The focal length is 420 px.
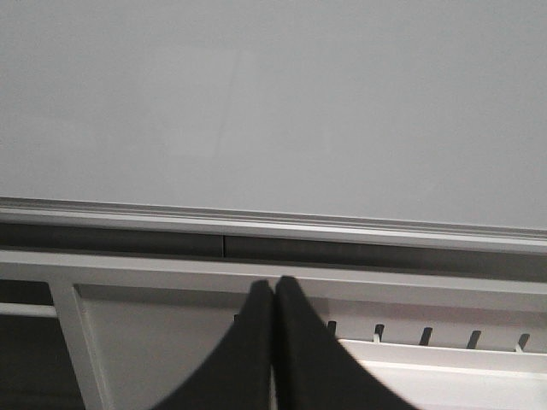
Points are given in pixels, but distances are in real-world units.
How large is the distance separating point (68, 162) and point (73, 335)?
0.543 ft

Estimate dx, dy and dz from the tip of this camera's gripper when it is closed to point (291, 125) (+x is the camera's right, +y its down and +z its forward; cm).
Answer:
(0.9, -7.8, 15.7)

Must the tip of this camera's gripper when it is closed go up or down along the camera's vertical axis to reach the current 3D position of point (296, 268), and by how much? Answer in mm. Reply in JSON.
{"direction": "down", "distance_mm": 26}

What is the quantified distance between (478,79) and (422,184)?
7.5 centimetres

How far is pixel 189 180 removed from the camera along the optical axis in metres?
0.29

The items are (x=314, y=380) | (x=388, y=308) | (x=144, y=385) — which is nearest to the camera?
(x=314, y=380)

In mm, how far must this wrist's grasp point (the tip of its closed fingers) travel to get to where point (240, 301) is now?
247

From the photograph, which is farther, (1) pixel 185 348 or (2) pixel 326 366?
(1) pixel 185 348

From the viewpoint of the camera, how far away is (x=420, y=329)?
0.37 meters

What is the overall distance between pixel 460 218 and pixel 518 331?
0.459 feet

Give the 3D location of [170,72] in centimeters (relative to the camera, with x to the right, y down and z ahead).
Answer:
(-6.6, -7.7, 26.0)

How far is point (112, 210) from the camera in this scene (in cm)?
30.6

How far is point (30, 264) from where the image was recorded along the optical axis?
0.33 metres

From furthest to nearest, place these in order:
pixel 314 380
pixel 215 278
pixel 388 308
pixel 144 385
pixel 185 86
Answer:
pixel 144 385, pixel 388 308, pixel 215 278, pixel 185 86, pixel 314 380

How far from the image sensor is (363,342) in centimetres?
37.2

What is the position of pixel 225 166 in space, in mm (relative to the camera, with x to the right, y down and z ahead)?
(-36, -21, 290)

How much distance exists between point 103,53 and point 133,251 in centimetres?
15.6

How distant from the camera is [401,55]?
25.2 centimetres

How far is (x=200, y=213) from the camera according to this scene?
30.8cm

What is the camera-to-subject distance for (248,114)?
27.2 centimetres

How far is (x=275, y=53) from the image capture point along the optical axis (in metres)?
0.25

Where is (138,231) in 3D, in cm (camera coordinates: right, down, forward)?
(-10.6, 2.7, 32.1)

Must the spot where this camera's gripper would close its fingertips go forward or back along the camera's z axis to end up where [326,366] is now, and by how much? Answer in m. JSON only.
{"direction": "back", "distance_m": 0.045}

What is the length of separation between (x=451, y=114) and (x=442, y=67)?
0.03 meters

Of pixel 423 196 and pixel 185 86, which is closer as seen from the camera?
pixel 185 86

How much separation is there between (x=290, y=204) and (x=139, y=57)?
13.8 cm
